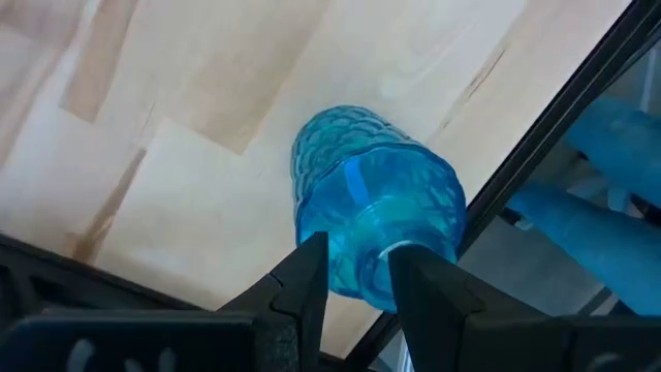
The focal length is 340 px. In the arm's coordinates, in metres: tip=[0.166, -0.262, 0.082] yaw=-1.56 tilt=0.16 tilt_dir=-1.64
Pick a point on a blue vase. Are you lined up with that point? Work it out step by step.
Blue vase: at (379, 192)
Going straight down, the gripper lands at: (363, 247)
Offset right in the picture ≈ 0.004 m
Offset up in the picture ≈ 0.019 m
Picture right, in the arm's axes = (cos(yaw), sin(yaw)) = (cos(-1.56), sin(-1.56)) = (0.011, -1.000)
Picture up, in the arm's axes = (-sin(yaw), cos(yaw)) = (1.000, 0.011)
Move = offset right * picture right + offset up * picture up = 0.004 * (0.011, -1.000) + 0.019 * (1.000, 0.011) = (0.019, -0.004) m
New position = tip + move = (0.166, -0.262) + (0.019, -0.004) = (0.185, -0.266) m
Distance to move = sqrt(0.019^2 + (-0.004)^2) = 0.019 m
Lined up (within 0.02 m)? 0.019 < 0.02, so yes
